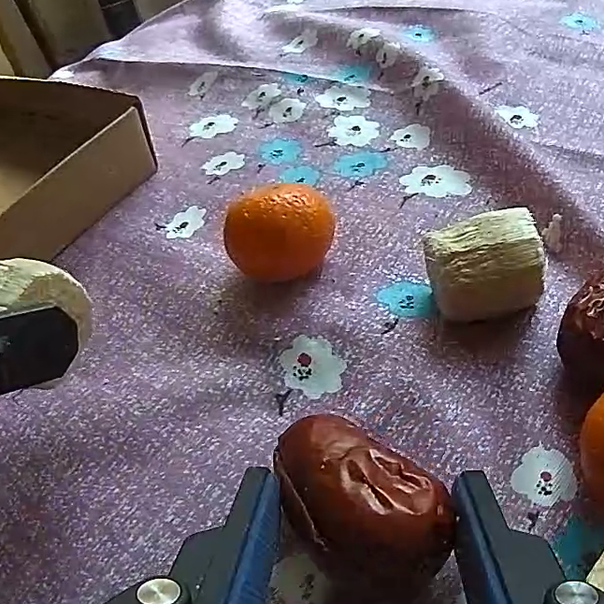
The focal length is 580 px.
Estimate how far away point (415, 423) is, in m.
0.151
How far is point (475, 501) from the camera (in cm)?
10.5
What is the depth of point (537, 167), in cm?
19.1
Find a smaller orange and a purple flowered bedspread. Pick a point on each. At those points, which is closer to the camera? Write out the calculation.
Smaller orange: pixel (277, 227), depth ≈ 17.4 cm
Purple flowered bedspread: pixel (443, 66), depth ≈ 24.6 cm
Compare the depths: 17.4 < 24.6
Closer to the camera: smaller orange
